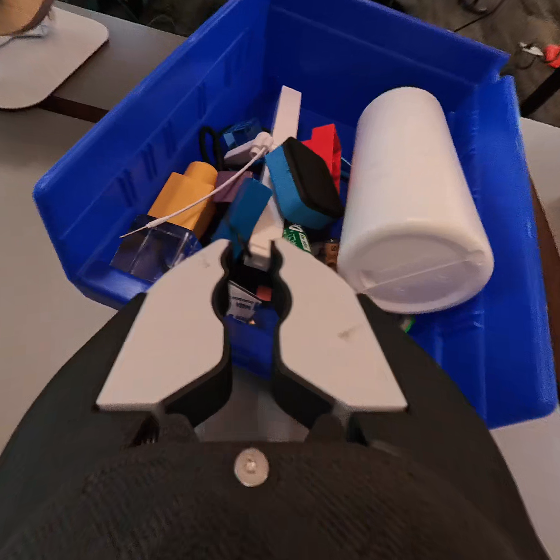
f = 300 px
- How far is the blue bin at [318, 35] from where the picture was taken in cm? No need to be exact. Number only.
= 26
- Give me the range from the camera to point [58, 184]. I need it in cm. No need to be exact. Number only.
= 11
- the camera and point [41, 0] more than 6 cm apart? (Y/N)
= Y
- Determine whether point [40, 125] is positioned at a distance of less than 50 cm from the camera. (Y/N)
= Y
- Farther one, point [295, 142] or point [428, 16]?
= point [428, 16]
- quick check: point [497, 259] or point [6, 94] closer to cam?
= point [497, 259]
